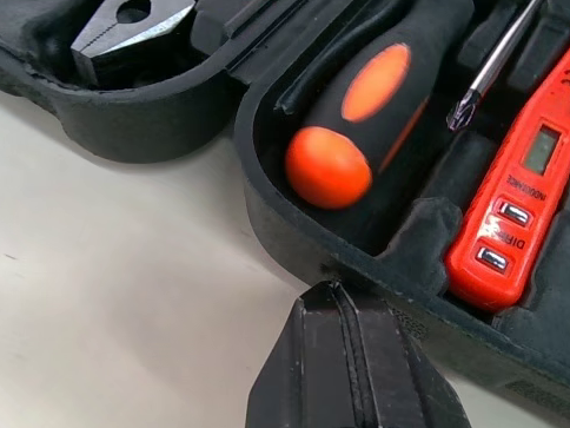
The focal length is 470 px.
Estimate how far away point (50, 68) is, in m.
0.103
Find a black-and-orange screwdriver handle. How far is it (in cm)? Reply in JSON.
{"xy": [375, 107], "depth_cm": 10.6}
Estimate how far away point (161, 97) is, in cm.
9.8
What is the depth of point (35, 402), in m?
0.096
